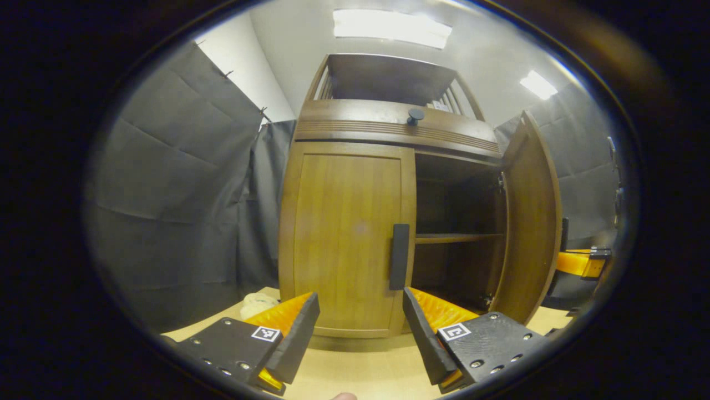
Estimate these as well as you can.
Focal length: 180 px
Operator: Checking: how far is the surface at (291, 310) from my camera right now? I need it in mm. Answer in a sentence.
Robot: The range from the camera to the surface at (291, 310) is 98 millimetres.
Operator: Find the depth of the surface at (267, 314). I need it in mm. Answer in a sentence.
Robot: The z-distance from the camera to the surface at (267, 314) is 85 millimetres.
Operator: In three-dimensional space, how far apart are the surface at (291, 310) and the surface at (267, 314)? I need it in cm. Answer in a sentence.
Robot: The actual distance between the surface at (291, 310) and the surface at (267, 314) is close to 1.9 centimetres.
